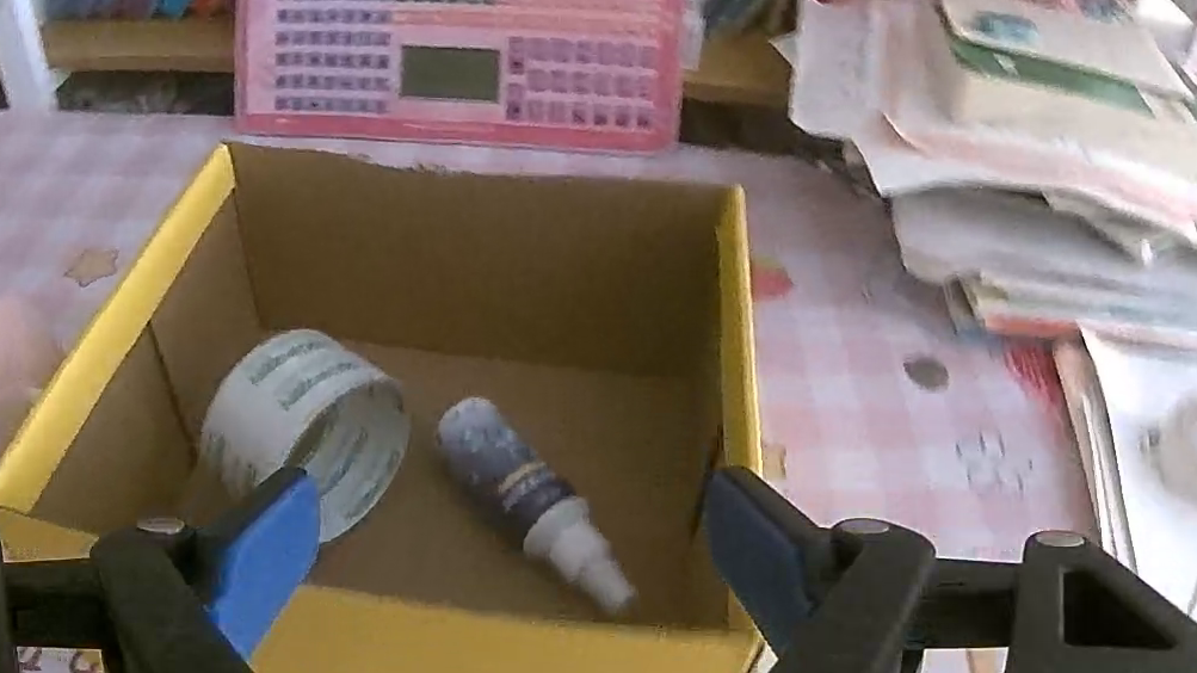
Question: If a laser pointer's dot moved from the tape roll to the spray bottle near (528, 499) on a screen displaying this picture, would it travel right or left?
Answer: Right.

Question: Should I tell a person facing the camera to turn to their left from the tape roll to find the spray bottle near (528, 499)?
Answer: Yes.

